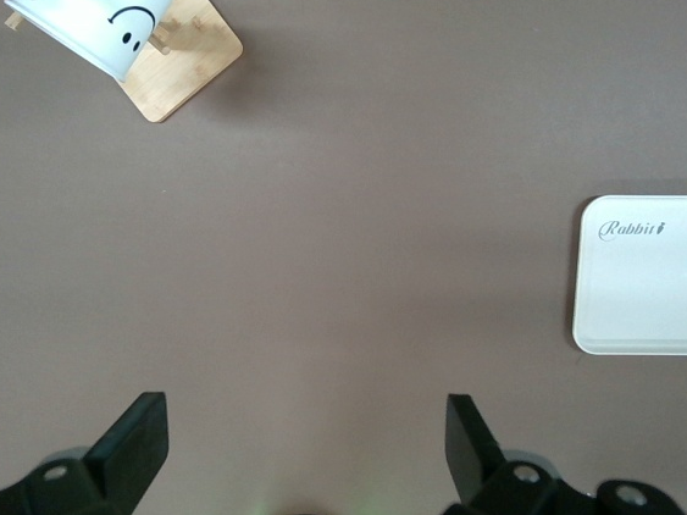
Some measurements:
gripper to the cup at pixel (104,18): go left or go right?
Left.
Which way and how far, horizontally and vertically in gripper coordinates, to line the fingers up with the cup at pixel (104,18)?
Left: 0.163 meters and up: 0.210 meters.
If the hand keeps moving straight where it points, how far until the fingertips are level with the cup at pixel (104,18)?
Approximately 0.204 meters.
